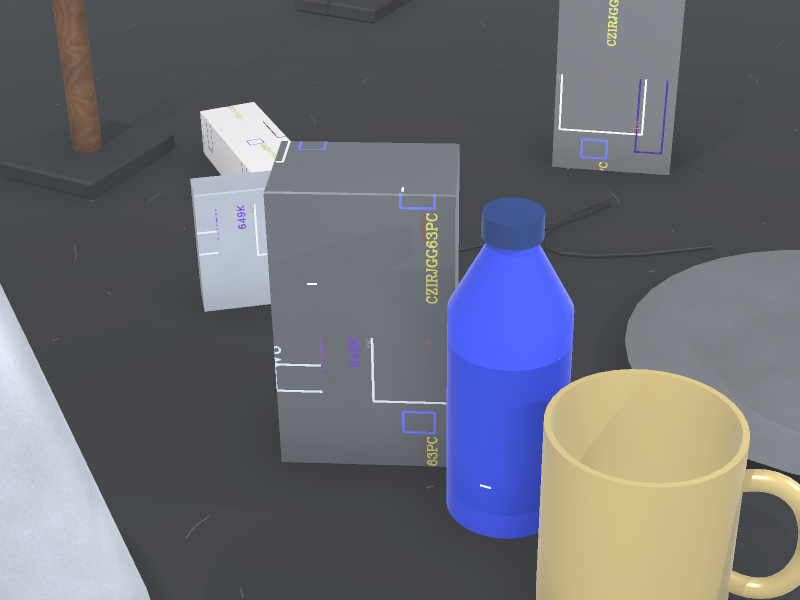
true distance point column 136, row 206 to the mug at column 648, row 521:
23 in
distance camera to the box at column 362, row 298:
29 in
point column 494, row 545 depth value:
29 in
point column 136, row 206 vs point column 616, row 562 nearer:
Point column 616, row 562
